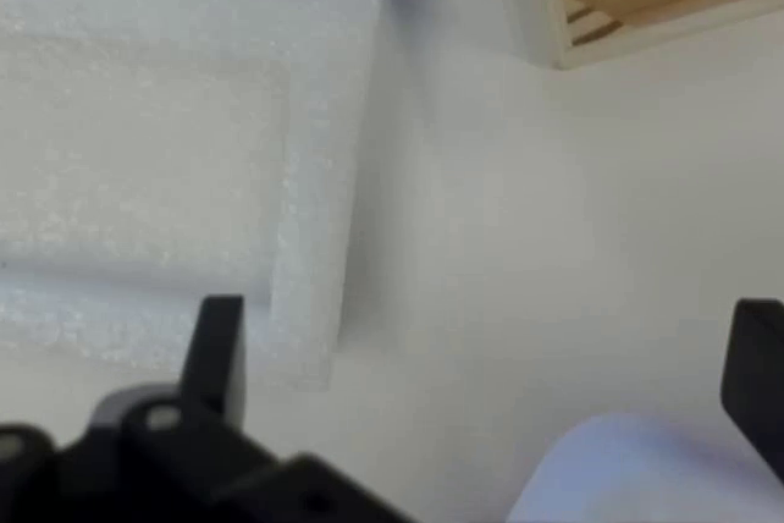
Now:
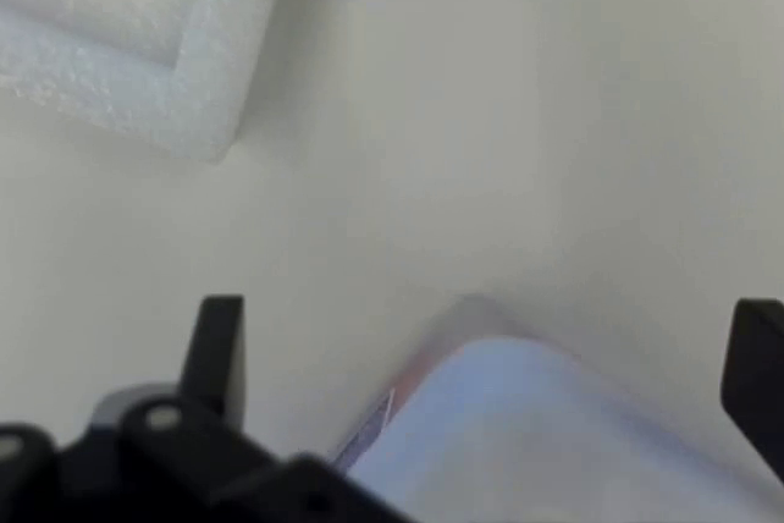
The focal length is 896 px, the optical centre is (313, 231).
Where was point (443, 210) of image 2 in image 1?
[544, 381]
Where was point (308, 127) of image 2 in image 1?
[399, 329]
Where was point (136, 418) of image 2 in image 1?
on the gripper
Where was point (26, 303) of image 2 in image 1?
out of view
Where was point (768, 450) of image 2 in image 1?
on the gripper
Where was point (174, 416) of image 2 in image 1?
on the gripper
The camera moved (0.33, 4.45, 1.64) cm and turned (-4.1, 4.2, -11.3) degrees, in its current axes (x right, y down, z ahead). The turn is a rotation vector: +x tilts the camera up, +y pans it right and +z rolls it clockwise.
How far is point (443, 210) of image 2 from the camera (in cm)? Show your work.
Match in image 1: (544, 381)
Lens distortion: small
Without the rotation = (544, 381) rotated by (4.1, -4.2, 11.3) degrees = (447, 349)
Shift in y = 349 - 210 = 139 px
Pixels from centre = 349 - 231 = 118 px
Depth = (focal length * move down - pixels from centre * move ahead) / shift = (896 * 4.45 - 118 * 1.64) / 139 = (3987.2 - 193.52) / 139 = 3793.68 / 139 = 27.3 cm
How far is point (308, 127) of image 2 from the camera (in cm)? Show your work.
Match in image 1: (399, 329)
Lens distortion: small
Without the rotation = (399, 329) rotated by (4.1, -4.2, 11.3) degrees = (319, 273)
Shift in y = 273 - 127 = 146 px
Pixels from centre = 273 - 231 = 42 px
Depth = (focal length * move down - pixels from centre * move ahead) / shift = (896 * 4.45 - 42 * 1.64) / 146 = (3987.2 - 68.88) / 146 = 3918.32 / 146 = 26.8 cm
